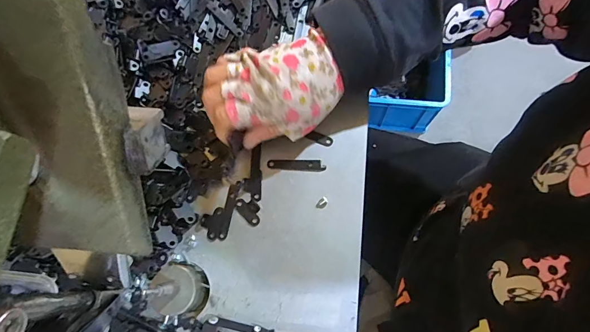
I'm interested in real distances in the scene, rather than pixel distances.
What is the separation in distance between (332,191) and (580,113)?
190 mm

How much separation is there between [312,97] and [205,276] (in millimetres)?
178

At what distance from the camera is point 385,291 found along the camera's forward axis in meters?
0.59

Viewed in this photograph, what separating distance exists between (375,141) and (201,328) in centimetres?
35.8

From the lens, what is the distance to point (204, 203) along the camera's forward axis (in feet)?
1.08

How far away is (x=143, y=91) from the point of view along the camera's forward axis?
35.4 centimetres

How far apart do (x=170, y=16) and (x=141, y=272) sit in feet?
0.84

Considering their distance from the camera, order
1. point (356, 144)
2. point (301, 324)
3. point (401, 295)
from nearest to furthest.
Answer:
point (301, 324)
point (356, 144)
point (401, 295)

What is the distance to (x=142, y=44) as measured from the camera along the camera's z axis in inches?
14.38

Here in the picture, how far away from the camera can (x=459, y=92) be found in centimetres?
112.1

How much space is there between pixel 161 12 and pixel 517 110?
1093 millimetres

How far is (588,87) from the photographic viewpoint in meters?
0.24

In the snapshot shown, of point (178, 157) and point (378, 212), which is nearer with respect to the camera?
point (178, 157)

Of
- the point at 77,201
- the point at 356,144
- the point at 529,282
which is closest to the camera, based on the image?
the point at 77,201

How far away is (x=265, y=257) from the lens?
1.017ft

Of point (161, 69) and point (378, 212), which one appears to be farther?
point (378, 212)

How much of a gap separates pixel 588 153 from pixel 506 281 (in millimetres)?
104

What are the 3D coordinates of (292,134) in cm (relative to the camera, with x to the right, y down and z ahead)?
(-0.2, -2.7, 31.0)

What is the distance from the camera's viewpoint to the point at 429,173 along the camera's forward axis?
1.632 feet

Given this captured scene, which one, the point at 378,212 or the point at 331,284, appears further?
the point at 378,212

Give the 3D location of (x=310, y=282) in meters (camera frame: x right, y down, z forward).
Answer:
(0.013, 0.099, 0.303)

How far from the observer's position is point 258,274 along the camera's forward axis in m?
0.31

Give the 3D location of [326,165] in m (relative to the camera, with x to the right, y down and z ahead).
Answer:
(0.029, -0.001, 0.331)
